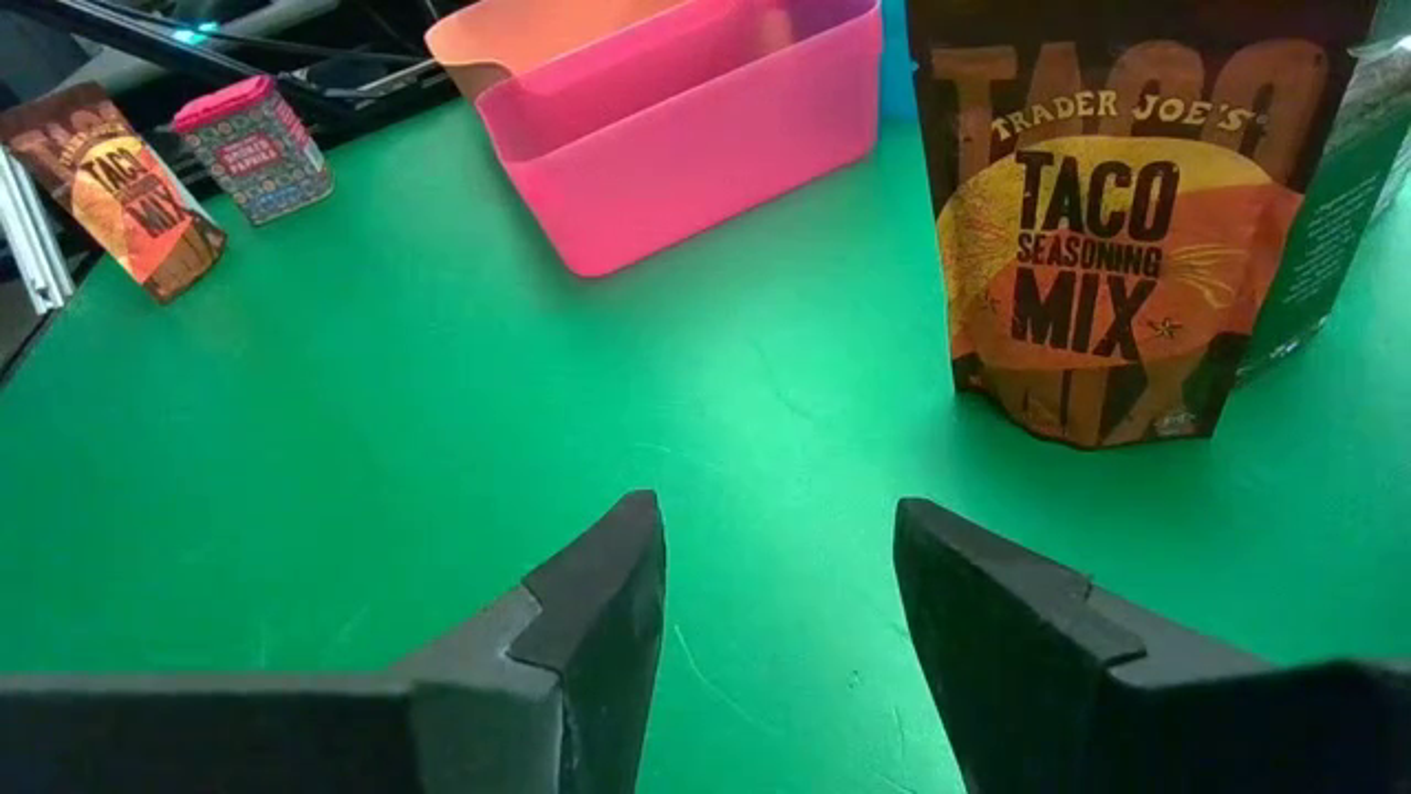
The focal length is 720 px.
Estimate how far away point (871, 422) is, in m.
0.236
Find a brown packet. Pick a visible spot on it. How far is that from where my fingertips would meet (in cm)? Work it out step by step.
Where the fingertips would meet: at (787, 524), depth ~ 10.9 cm
Brown packet: at (67, 133), depth ~ 42.0 cm
Forward = object depth - fingertip depth = 42.0 - 10.9 = 31.1 cm
Right of the fingertips ~ -39.6 cm
Down from the fingertips ~ -17.8 cm
Straight-line distance = sqrt(forward**2 + right**2 + down**2) = sqrt(31.1**2 + (-39.6)**2 + (-17.8)**2) = 53.4 cm
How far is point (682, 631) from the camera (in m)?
0.200
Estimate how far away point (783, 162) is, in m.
0.341
